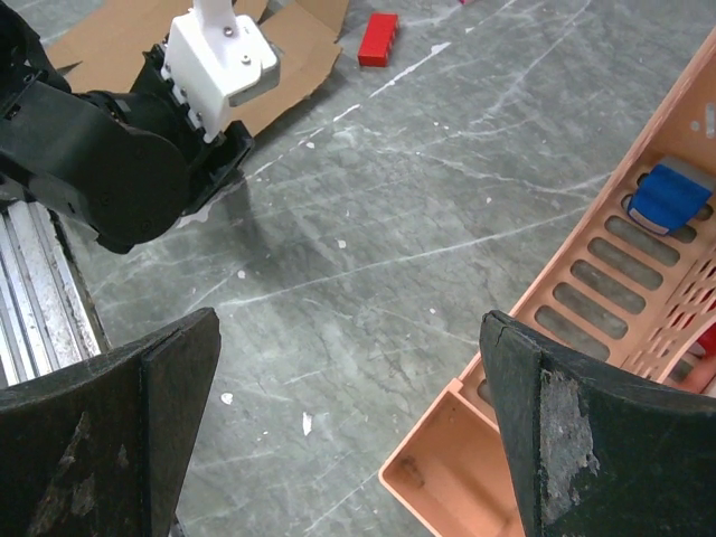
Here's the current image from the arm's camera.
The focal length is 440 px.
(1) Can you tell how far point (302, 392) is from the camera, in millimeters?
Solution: About 349 mm
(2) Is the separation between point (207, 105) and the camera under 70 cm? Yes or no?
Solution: Yes
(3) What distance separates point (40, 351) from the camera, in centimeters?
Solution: About 40.2 cm
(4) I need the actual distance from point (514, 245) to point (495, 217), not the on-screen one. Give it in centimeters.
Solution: About 2.9 cm
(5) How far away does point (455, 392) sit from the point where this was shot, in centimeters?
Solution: About 24.5 cm
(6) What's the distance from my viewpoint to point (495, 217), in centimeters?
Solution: About 37.0 cm
